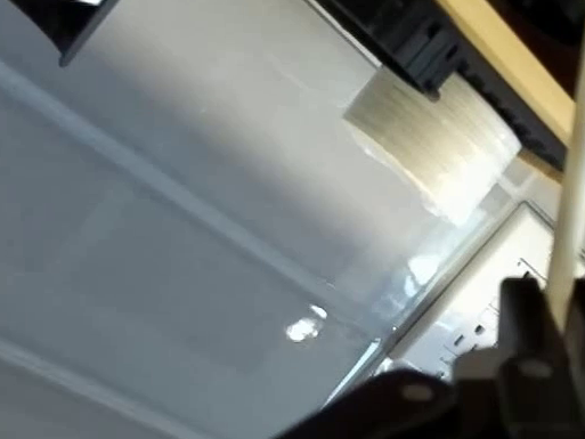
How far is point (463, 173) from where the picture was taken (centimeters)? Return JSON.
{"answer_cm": 29.9}
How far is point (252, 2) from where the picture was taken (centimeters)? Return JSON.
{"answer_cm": 35.5}
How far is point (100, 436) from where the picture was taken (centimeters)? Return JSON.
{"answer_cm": 42.0}
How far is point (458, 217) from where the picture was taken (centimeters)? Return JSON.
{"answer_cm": 31.4}
